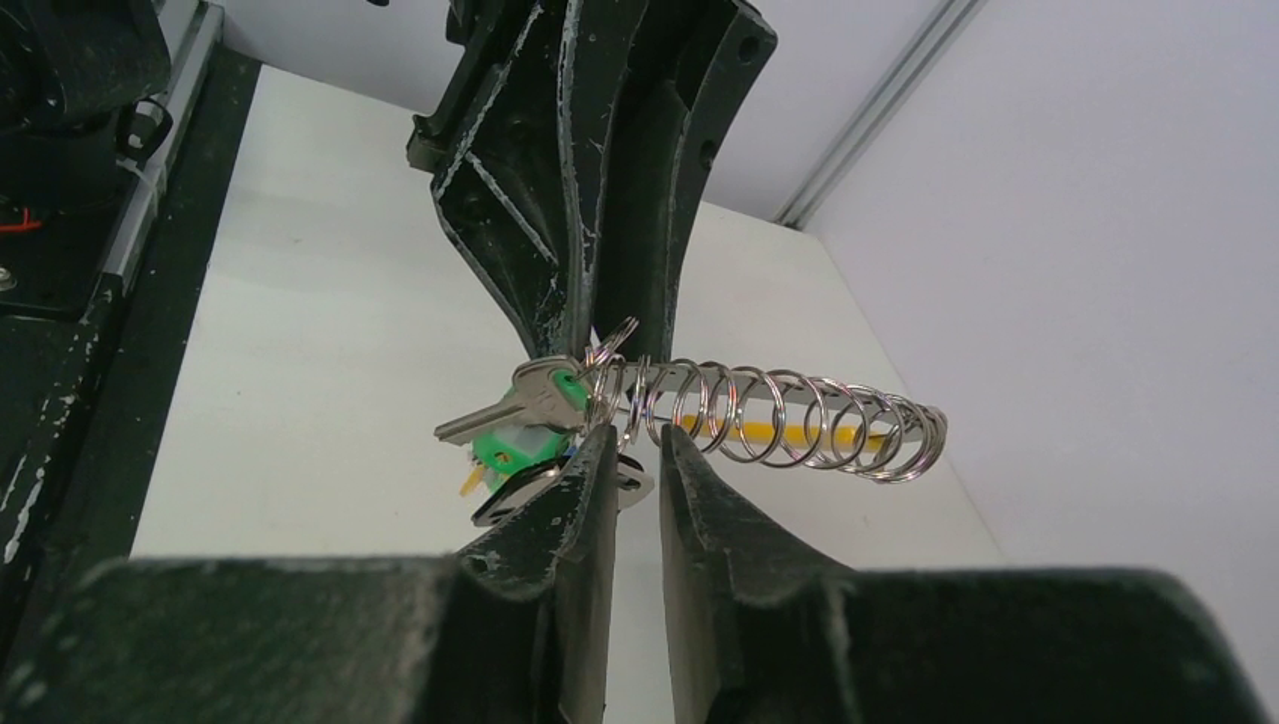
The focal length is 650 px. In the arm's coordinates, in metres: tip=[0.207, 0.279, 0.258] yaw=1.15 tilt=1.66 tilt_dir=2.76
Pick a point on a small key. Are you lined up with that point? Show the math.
Small key: pixel (534, 403)
Going straight down, the gripper lands: below the image
Gap right in the image ≈ -0.019 m
Gap up in the image ≈ 0.021 m
Image right, in the arm's axes = (cos(yaw), sin(yaw)) = (cos(1.15), sin(1.15)) = (0.408, 0.913)
Image up, in the arm's axes = (-sin(yaw), cos(yaw)) = (-0.913, 0.408)
Move = gap right × image right + gap up × image up = -0.019 × (0.408, 0.913) + 0.021 × (-0.913, 0.408) = (-0.027, -0.009) m
Target = tip + move = (0.207, 0.279) + (-0.027, -0.009) = (0.180, 0.270) m
Distance to move = √((-0.027)² + (-0.009)²) = 0.028 m
Lined up (within 0.02 m)? 0.028 ≥ 0.02, so no
